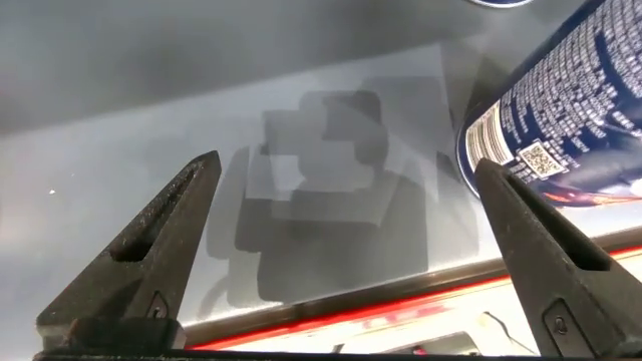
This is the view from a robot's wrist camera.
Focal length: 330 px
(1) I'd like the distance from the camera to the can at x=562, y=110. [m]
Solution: 0.093
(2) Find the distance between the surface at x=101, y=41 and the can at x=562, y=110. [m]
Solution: 0.230
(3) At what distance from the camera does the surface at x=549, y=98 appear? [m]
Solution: 0.097
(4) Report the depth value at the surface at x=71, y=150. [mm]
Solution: 179
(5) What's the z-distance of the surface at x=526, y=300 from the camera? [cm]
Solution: 9.4
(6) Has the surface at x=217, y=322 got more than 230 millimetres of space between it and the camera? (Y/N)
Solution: N
